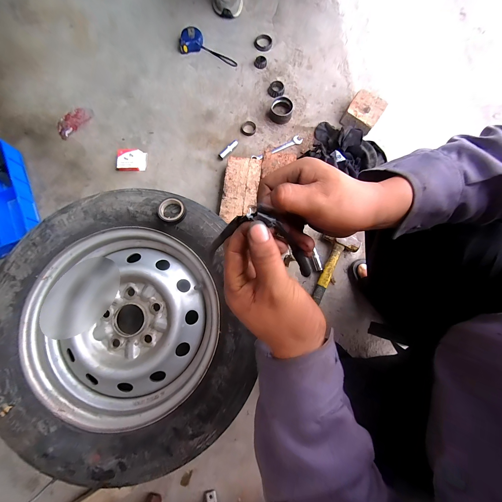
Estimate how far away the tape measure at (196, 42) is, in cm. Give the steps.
Endpoints: (178, 47), (237, 63)
Actual size ≈ 22.3 cm
Size in pixels = √((237 - 178)² + (63 - 47)²) = 61 px
Focal length ≈ 220 px
Distance from the camera = focal length · actual size / size in pixels = 220 · 22.3 / 61 = 80.4 cm
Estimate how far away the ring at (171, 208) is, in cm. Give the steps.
Endpoints: (157, 210), (185, 210)
Actual size ≈ 6.2 cm
Size in pixels = 185 - 157 = 28 px
Distance from the camera = focal length · actual size / size in pixels = 220 · 6.2 / 28 = 48.7 cm
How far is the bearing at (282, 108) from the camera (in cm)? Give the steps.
Endpoints: (280, 96), (280, 124)
Actual size ≈ 9.9 cm
Size in pixels = 124 - 96 = 28 px
Distance from the camera = focal length · actual size / size in pixels = 220 · 9.9 / 28 = 77.8 cm
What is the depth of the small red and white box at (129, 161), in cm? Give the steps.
Endpoints: (116, 160), (147, 160)
Actual size ≈ 10.3 cm
Size in pixels = 147 - 116 = 31 px
Distance from the camera = focal length · actual size / size in pixels = 220 · 10.3 / 31 = 73.1 cm
